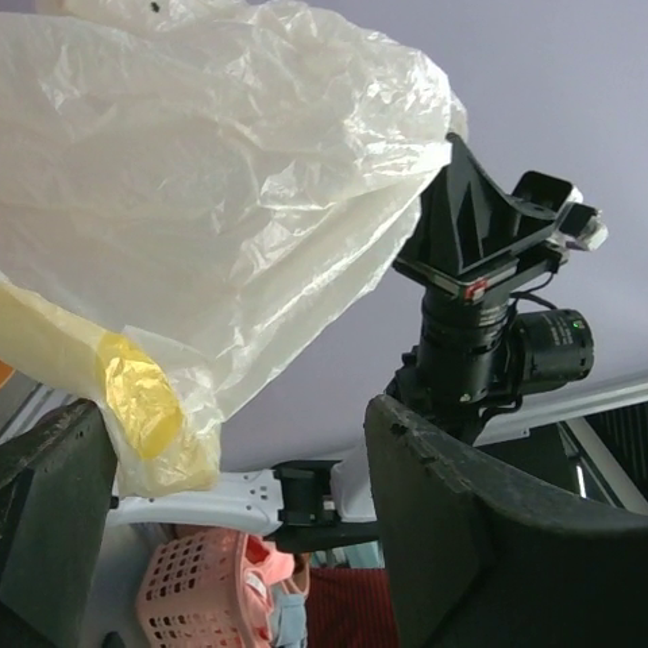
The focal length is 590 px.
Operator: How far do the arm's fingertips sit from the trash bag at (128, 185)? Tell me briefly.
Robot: The gap from the gripper tips to the trash bag at (128, 185) is around 8.3 cm.
